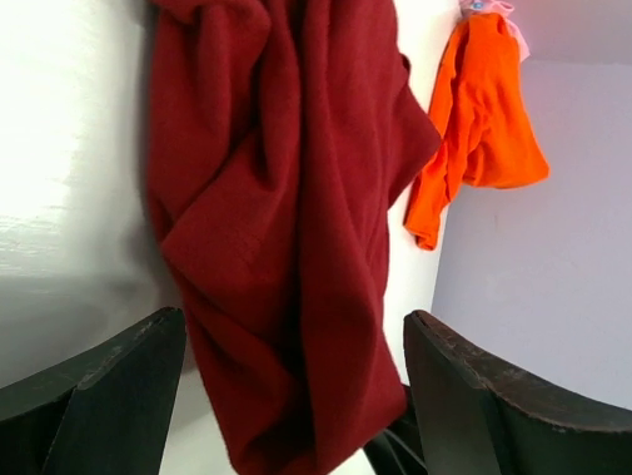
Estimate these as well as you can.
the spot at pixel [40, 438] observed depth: 2.8 inches
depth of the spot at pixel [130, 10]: 5.7 inches
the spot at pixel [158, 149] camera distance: 6.0 inches
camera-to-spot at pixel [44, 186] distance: 4.9 inches
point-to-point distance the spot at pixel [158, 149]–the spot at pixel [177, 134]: 0.3 inches
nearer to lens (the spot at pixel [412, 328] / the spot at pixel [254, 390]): the spot at pixel [412, 328]
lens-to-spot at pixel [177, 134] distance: 6.0 inches
